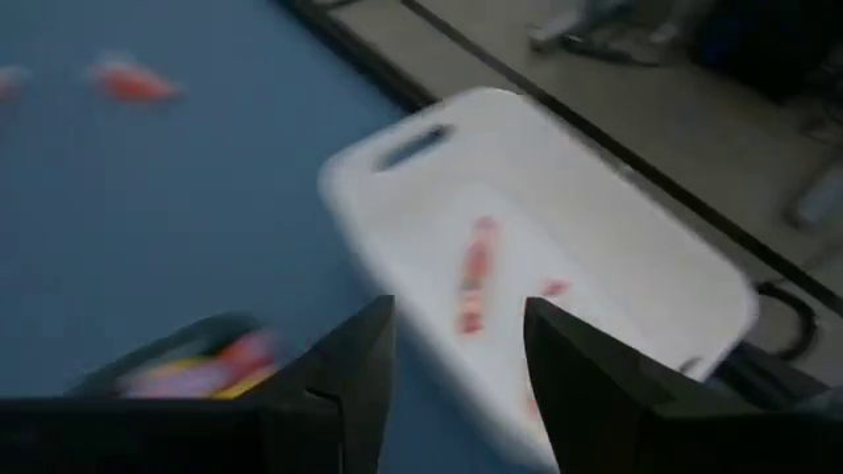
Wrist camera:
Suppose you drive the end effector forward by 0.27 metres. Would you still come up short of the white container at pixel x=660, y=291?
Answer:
No
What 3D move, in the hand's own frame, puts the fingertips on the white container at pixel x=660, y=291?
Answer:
0.13 metres to the right, then 0.06 metres down, then 0.12 metres forward
